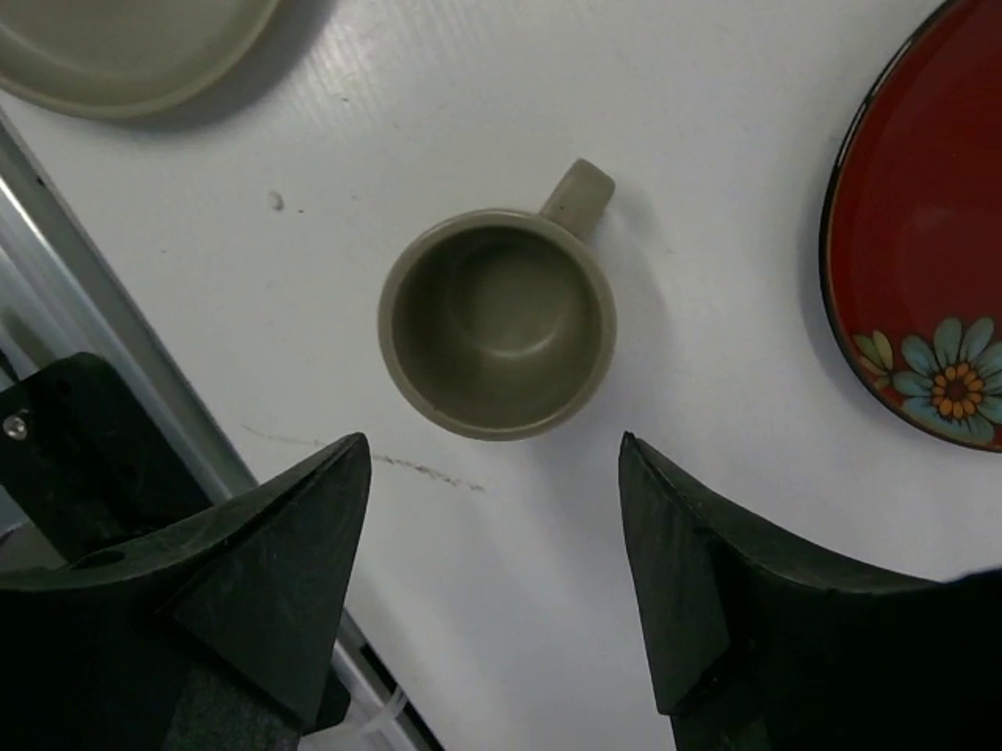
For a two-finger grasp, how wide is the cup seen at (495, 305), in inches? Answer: 2.6 in
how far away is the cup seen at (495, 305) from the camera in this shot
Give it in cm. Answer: 22.0 cm
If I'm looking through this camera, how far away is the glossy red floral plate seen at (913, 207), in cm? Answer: 19.4 cm
